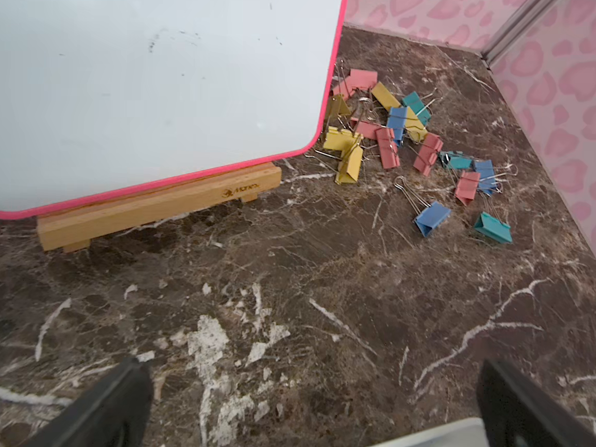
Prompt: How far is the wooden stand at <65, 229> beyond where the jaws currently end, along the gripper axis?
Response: 138 mm

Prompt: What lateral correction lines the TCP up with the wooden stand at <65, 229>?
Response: Left: 173 mm

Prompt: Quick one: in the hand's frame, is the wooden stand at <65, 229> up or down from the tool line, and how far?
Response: Down: 51 mm

